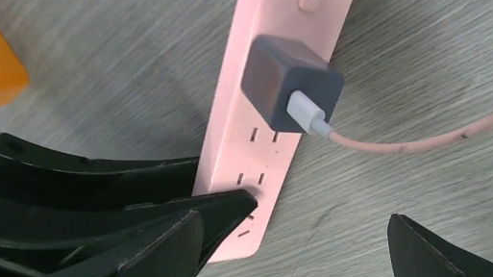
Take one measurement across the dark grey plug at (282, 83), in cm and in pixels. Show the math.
Physical size ≈ 4.2 cm
Edge pixels: (244, 71), (336, 102)
Size in the image = √((336 - 244)² + (102 - 71)²) = 97 px
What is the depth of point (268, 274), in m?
0.275
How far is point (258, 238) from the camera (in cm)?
24.5
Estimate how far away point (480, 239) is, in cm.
21.2
